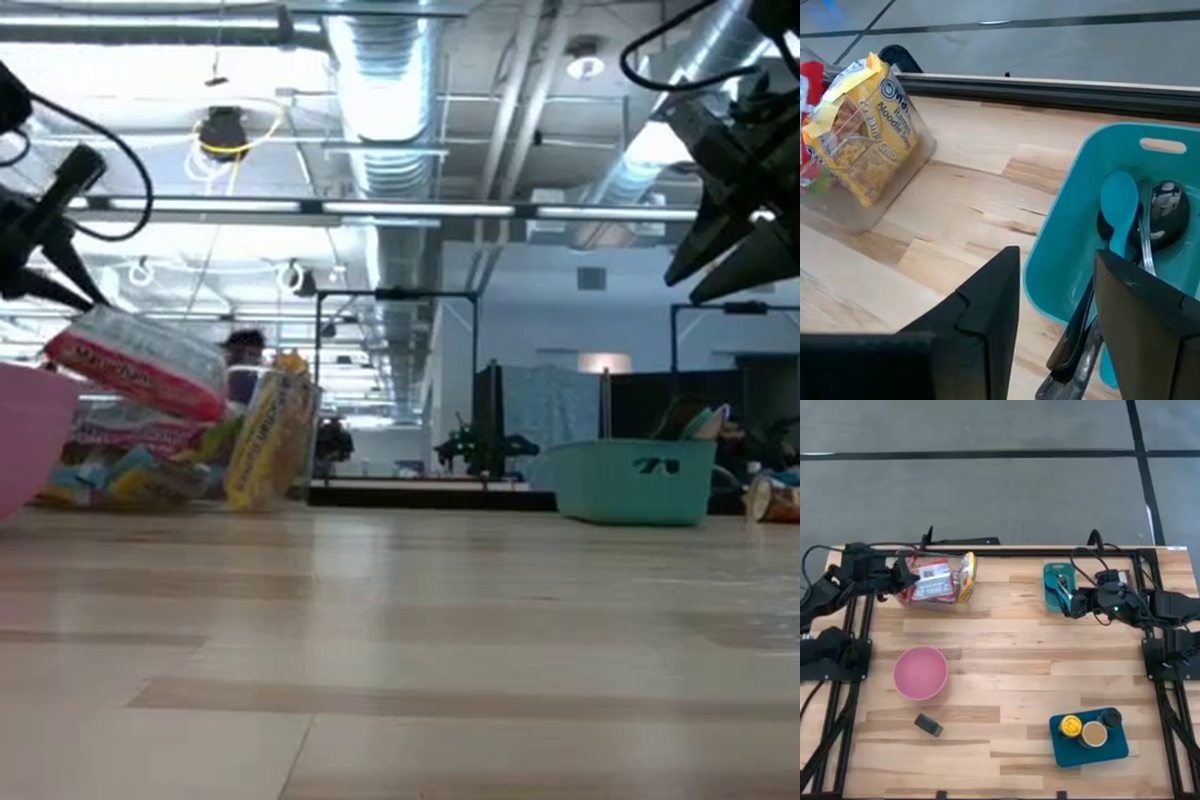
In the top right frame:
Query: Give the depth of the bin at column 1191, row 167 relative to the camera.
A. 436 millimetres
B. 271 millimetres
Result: B. 271 millimetres
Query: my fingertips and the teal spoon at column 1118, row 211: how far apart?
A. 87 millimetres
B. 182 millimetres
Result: B. 182 millimetres
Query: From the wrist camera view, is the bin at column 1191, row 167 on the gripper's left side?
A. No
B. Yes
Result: A. No
